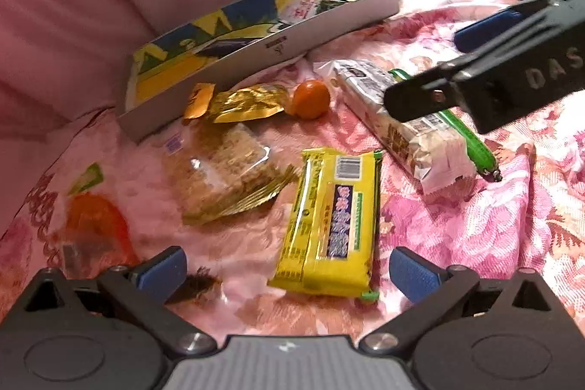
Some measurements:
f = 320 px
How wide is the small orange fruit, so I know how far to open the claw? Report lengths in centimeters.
3.1 centimetres.

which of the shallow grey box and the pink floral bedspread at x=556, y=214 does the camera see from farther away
The shallow grey box.

